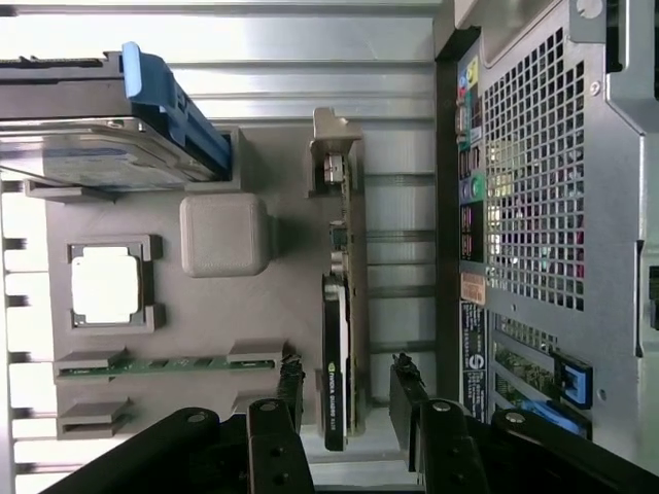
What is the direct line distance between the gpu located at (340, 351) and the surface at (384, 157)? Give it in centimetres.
14.5 cm.
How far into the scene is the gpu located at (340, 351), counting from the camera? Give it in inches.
8.2 in.
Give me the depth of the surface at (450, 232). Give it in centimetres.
27.3 cm.
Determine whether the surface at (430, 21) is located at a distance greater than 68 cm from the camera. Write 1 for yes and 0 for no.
0
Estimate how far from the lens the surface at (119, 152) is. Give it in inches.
6.5 in.
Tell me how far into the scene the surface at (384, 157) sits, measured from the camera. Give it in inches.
11.3 in.
